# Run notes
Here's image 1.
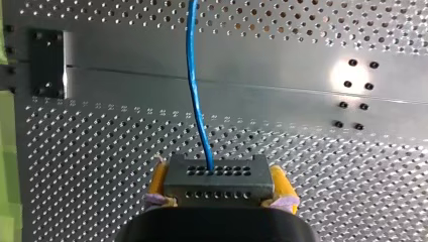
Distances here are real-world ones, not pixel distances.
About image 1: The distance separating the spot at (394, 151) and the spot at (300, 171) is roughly 143 millimeters.
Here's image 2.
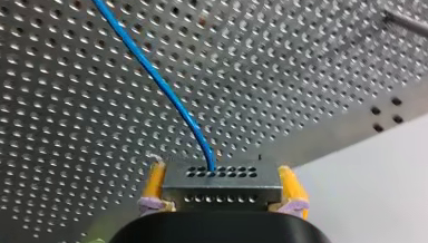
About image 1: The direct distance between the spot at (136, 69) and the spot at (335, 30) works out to 288 millimeters.
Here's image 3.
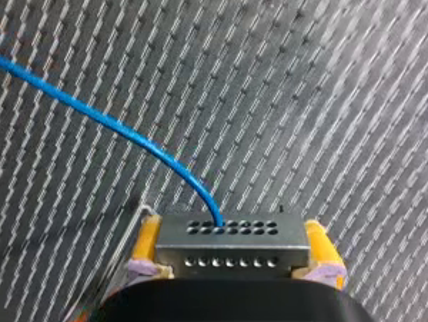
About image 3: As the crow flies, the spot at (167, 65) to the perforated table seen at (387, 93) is 184 millimeters.
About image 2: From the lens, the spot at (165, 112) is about 385 millimeters away.
